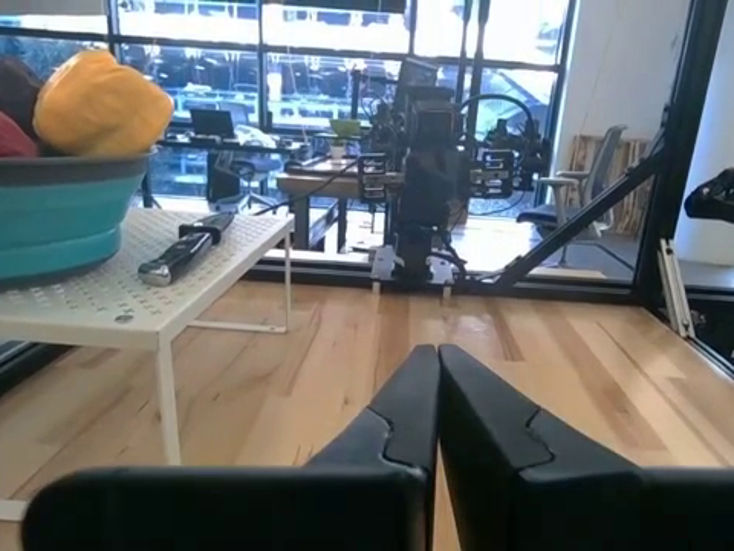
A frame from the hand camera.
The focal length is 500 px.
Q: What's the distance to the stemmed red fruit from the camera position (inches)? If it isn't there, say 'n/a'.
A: n/a
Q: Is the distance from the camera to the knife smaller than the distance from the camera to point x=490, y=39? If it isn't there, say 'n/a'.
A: Yes
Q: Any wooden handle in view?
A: No
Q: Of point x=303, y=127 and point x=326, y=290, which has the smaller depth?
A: Point x=326, y=290, I think.
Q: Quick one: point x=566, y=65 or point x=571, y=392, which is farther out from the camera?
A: Point x=566, y=65 is the more distant one.
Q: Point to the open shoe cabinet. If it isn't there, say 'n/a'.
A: n/a
